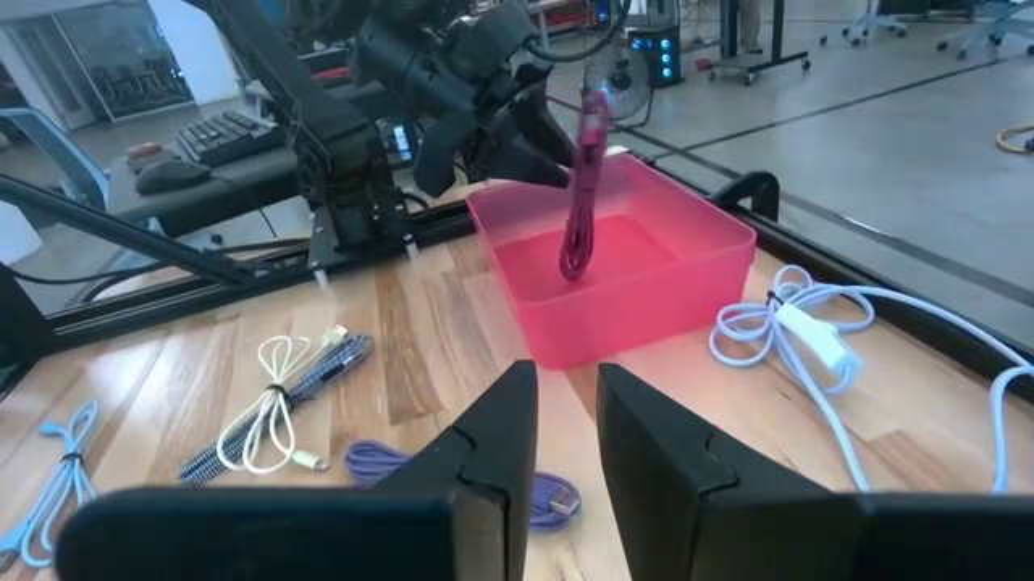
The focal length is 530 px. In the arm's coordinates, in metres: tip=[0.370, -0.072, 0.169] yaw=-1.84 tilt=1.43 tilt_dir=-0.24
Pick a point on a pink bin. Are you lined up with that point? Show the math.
Pink bin: at (679, 299)
Where the gripper would land if lowered vertically: below the image
Error right in the image ≈ 0.081 m
Error up in the image ≈ 0.242 m
Image right, in the arm's axes = (cos(yaw), sin(yaw)) = (cos(-1.84), sin(-1.84)) = (-0.266, -0.964)
Image up, in the arm's axes = (-sin(yaw), cos(yaw)) = (0.964, -0.266)
Move = error right × image right + error up × image up = 0.081 × (-0.266, -0.964) + 0.242 × (0.964, -0.266) = (0.212, -0.142) m
Goal = tip + move = (0.370, -0.072) + (0.212, -0.142) = (0.582, -0.214) m
Distance to move = √(0.212² + (-0.142)²) = 0.255 m
Lined up (within 0.02 m)? 0.255 ≥ 0.02, so no
